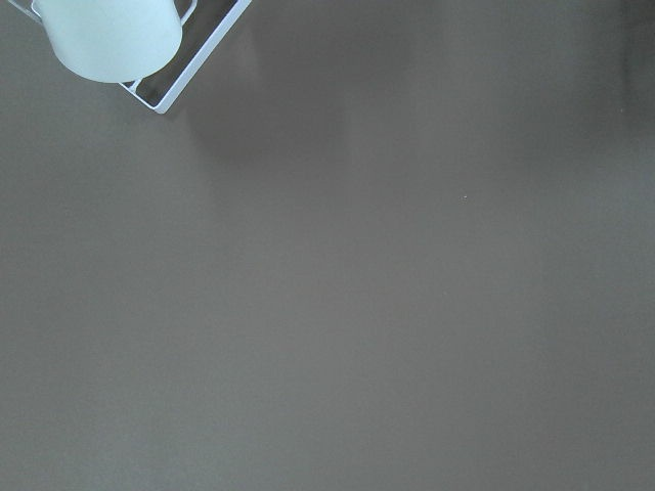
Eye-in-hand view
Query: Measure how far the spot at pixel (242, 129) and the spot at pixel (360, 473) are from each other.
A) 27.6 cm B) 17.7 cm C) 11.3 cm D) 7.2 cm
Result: A
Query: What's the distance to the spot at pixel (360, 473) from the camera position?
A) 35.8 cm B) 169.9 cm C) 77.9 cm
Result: A
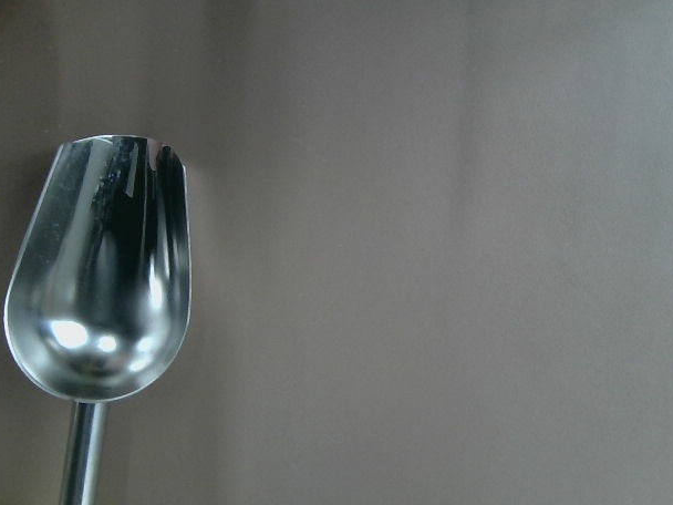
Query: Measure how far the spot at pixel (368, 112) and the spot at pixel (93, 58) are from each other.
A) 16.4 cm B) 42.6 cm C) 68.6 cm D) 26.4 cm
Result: A
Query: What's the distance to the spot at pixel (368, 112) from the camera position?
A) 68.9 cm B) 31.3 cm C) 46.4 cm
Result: B
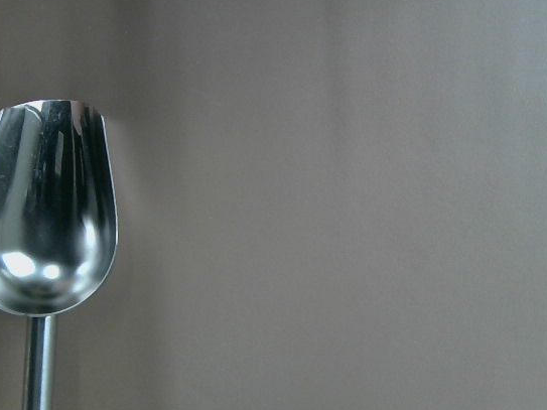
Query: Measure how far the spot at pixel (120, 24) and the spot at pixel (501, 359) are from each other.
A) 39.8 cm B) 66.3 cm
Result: A
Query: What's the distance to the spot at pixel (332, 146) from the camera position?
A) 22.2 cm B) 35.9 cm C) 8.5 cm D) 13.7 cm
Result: B
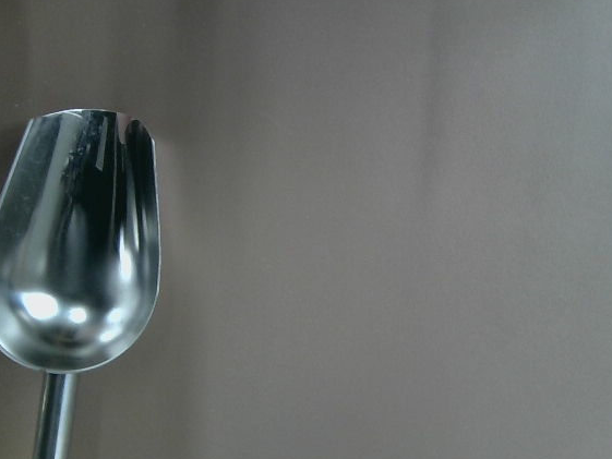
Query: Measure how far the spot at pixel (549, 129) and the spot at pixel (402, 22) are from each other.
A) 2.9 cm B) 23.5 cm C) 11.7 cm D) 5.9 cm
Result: C
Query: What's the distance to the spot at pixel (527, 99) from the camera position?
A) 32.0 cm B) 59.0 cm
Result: A
